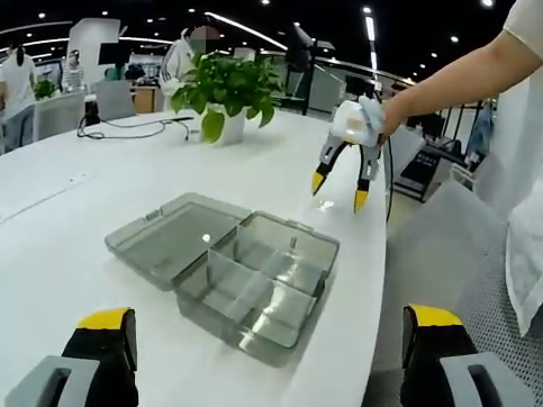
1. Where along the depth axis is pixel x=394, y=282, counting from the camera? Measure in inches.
about 11.4 in
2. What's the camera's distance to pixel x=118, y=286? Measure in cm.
about 20.5 cm
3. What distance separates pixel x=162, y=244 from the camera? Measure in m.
about 0.246 m
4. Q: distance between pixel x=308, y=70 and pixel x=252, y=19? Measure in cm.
about 338.7 cm
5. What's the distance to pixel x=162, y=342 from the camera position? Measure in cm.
about 16.6 cm
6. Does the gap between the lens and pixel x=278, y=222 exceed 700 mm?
no
